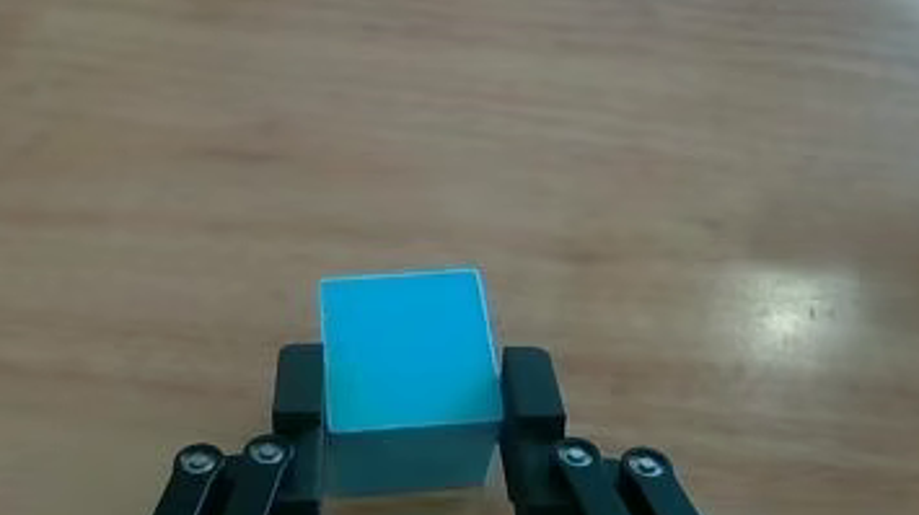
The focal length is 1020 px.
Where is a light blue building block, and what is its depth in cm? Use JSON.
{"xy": [410, 397], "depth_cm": 17.2}
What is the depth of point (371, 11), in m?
0.28
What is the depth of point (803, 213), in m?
0.23
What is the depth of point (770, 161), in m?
0.24
